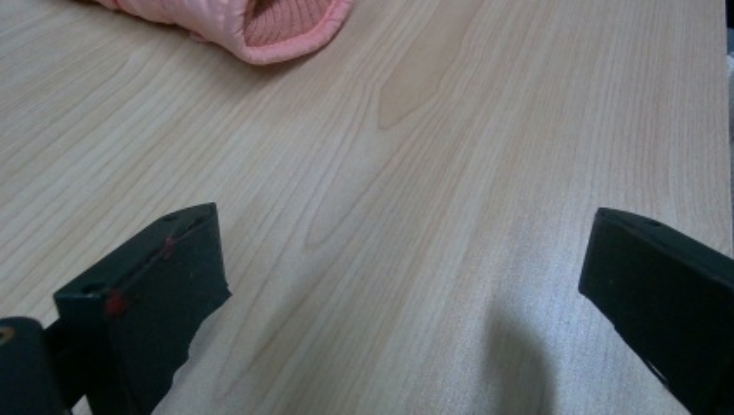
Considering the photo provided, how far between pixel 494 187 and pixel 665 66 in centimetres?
11.3

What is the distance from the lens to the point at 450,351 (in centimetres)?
10.4

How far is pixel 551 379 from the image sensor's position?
3.93 inches

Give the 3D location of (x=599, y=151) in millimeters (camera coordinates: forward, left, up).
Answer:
(143, -90, 21)

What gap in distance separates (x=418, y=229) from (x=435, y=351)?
0.129 ft

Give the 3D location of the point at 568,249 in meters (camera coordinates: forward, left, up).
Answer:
(0.120, -0.066, -0.014)

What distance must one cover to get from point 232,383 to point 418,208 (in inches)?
3.04

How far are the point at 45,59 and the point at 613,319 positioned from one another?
24.8 centimetres

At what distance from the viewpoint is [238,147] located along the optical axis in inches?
5.75

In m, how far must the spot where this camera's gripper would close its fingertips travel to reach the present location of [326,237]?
0.03

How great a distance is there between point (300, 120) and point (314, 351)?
9.1cm

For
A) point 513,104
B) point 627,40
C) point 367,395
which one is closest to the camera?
point 367,395

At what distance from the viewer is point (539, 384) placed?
0.10 m

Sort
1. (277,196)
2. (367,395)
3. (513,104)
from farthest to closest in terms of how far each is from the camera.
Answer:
1. (513,104)
2. (277,196)
3. (367,395)

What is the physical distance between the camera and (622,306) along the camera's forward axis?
0.254 feet

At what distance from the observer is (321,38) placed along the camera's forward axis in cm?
17.6

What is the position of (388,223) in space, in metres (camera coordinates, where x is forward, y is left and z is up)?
(0.127, -0.008, -0.006)

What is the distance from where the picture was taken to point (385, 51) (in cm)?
17.8

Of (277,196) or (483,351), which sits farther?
(277,196)

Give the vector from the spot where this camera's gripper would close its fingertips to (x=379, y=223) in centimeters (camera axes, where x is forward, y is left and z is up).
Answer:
(1.4, 0.6, 0.1)

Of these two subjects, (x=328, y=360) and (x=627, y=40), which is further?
(x=627, y=40)

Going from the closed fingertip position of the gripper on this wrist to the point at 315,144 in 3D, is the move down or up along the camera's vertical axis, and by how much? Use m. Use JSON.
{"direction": "up", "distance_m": 0.031}

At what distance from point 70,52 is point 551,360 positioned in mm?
241

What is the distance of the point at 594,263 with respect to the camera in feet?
0.28

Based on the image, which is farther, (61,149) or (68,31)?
(68,31)

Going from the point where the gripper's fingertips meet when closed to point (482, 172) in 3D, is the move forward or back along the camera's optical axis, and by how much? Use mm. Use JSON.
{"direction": "forward", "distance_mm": 25}

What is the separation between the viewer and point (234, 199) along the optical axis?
0.436ft
